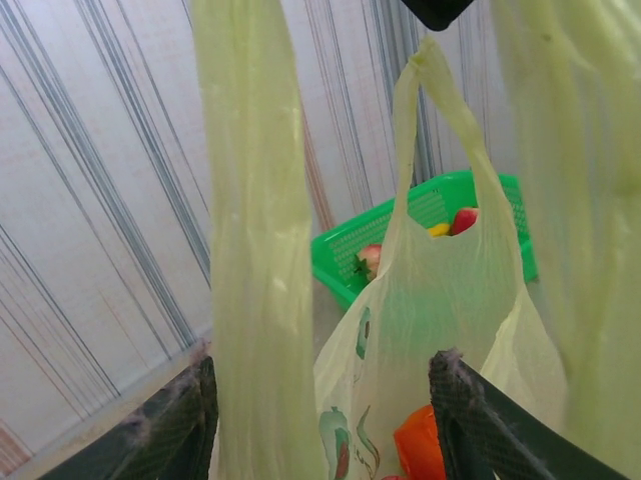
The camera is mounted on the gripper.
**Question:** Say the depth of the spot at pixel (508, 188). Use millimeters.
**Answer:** 642 mm or so.

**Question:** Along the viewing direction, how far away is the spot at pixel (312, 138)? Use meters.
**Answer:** 0.756 m from the camera.

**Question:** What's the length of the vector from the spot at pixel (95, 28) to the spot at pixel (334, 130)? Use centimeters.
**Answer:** Approximately 43.5 cm.

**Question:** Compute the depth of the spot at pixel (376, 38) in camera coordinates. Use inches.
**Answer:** Close to 32.1 in.

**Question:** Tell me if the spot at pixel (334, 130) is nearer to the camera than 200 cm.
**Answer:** yes

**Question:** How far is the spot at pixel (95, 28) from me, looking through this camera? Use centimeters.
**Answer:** Roughly 49.7 cm from the viewpoint.

